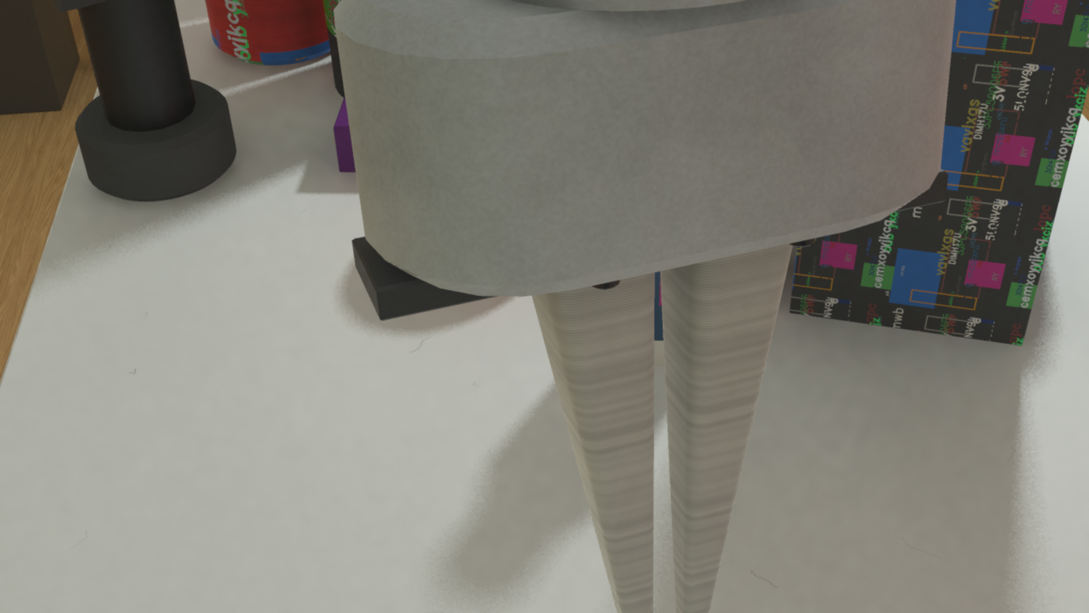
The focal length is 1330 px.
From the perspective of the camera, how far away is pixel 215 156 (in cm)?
70.9

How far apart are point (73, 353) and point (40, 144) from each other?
144.3 cm

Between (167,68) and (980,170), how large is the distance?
0.40 meters

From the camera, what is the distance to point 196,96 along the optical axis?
724mm

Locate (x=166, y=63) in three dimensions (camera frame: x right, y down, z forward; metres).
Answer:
(-0.193, -0.124, 0.681)

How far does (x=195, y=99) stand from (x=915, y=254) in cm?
38.7

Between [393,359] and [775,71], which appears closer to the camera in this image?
[775,71]

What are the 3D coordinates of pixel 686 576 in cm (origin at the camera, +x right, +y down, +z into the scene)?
(2.8, 5.4, 26.7)

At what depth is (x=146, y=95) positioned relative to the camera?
0.68 meters

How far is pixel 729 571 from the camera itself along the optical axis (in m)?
0.50

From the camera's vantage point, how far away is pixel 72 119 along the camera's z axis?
1987mm

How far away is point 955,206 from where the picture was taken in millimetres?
562

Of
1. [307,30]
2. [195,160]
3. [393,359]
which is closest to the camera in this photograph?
[393,359]

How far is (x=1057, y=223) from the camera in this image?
67.1 cm

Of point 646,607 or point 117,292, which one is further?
point 117,292

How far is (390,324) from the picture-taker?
0.62 m

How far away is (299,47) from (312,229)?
180mm

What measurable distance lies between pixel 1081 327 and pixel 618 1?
1.605 ft

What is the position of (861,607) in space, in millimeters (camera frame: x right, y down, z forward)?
(115, 109, 483)

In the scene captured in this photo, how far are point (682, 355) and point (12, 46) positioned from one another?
1910mm

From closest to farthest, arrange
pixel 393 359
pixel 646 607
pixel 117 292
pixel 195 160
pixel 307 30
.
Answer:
pixel 646 607
pixel 393 359
pixel 117 292
pixel 195 160
pixel 307 30

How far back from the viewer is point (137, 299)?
0.64 m

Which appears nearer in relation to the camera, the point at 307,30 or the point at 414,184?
the point at 414,184
